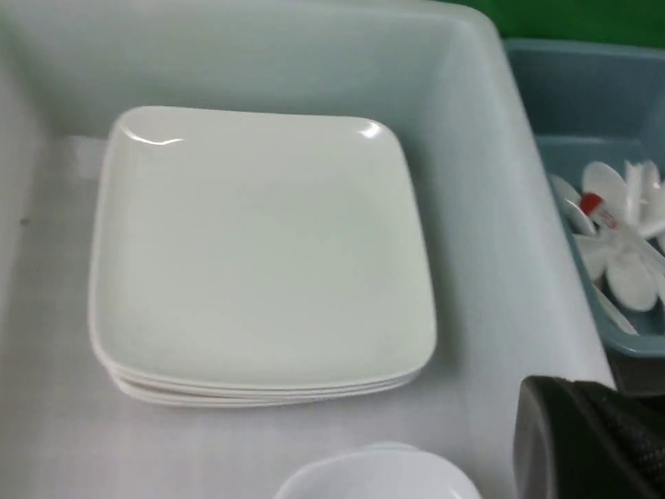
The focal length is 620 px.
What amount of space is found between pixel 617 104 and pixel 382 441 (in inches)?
16.55

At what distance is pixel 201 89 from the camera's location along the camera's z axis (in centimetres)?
52.1

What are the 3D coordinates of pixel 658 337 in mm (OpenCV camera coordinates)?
(220, 60, 424)

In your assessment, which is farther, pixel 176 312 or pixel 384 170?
pixel 384 170

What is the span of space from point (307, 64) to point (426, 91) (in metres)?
0.105

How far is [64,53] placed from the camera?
19.02 inches

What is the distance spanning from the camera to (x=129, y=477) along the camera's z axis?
0.407 m

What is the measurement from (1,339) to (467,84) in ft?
1.282

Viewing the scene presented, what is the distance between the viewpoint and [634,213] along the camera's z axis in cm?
56.2

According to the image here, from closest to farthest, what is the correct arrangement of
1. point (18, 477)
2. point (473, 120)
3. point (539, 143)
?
point (18, 477) → point (473, 120) → point (539, 143)

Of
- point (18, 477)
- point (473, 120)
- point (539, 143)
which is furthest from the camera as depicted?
point (539, 143)

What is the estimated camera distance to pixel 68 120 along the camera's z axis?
0.536 metres

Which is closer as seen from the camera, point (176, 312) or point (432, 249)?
point (176, 312)

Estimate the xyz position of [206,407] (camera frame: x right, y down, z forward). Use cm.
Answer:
(-8.8, 11.1, 43.9)

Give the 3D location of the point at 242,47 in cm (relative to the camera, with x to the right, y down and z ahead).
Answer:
(-7.0, -15.8, 49.1)

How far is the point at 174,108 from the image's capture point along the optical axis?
20.02 inches

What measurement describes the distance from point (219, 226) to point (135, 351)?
11.7 cm

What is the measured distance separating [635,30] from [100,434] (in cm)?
57.4

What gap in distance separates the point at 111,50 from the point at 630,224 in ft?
1.500

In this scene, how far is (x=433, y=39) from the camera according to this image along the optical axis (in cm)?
49.6

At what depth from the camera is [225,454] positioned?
1.389 ft

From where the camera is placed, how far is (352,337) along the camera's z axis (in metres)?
0.435
